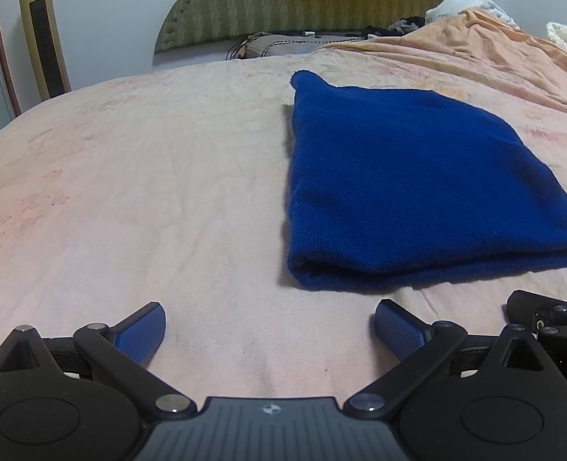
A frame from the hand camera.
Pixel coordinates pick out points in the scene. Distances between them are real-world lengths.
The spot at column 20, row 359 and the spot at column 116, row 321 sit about 0.083 m from each other.
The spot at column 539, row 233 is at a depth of 0.158 m.
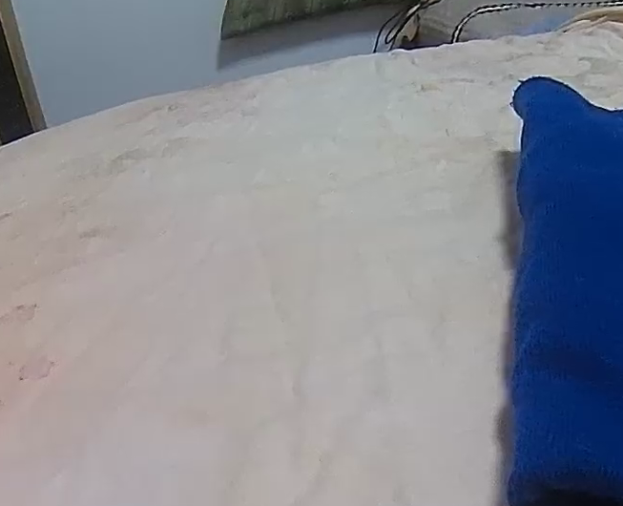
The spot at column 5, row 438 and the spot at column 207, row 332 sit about 0.093 m from each other.
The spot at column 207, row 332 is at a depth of 0.286 m.
